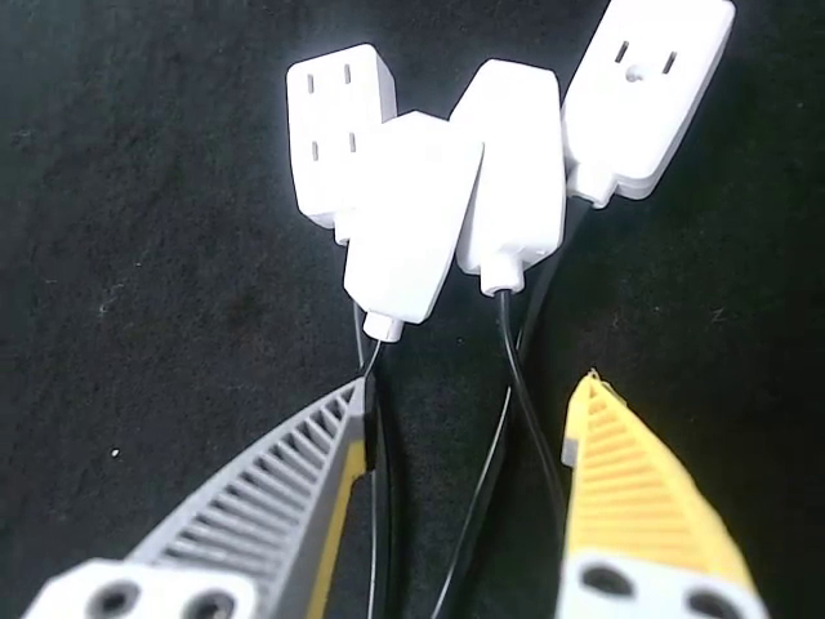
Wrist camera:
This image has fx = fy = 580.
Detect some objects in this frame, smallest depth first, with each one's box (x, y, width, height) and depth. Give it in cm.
- white power strip: [450, 59, 116, 236], 14.6 cm
- white power strip: [344, 112, 139, 230], 14.7 cm
- white power strip: [562, 0, 173, 206], 14.8 cm
- white power strip: [286, 44, 110, 200], 17.4 cm

